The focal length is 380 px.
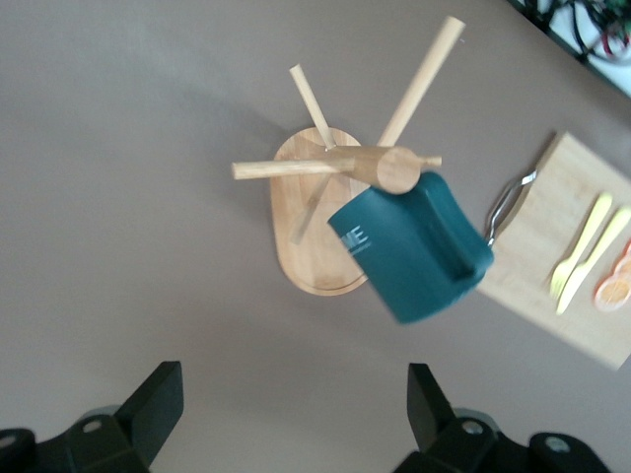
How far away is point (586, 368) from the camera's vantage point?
623 mm

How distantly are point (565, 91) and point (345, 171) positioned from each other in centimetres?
43.4

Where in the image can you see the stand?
(307, 227)

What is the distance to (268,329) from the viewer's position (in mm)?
523

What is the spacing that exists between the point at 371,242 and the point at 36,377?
19.36 inches

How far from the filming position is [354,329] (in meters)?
0.54

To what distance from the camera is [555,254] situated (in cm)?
54.6

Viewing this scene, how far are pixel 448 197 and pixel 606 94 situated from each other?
0.45 meters

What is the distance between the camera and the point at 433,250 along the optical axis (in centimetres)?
24.7

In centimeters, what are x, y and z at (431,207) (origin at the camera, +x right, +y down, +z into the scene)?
(6.9, -2.1, 23.5)

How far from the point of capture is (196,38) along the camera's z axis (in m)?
0.43

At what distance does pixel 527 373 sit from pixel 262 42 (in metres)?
0.62

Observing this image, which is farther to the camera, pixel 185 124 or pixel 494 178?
pixel 494 178

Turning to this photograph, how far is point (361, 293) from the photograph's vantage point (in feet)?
1.74

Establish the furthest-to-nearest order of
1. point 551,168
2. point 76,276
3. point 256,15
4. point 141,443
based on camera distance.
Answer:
1. point 551,168
2. point 76,276
3. point 256,15
4. point 141,443

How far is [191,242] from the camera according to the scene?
0.48 m

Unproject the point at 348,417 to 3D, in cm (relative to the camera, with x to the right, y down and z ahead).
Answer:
(4.5, 26.8, 57.6)

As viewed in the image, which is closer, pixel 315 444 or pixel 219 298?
pixel 219 298
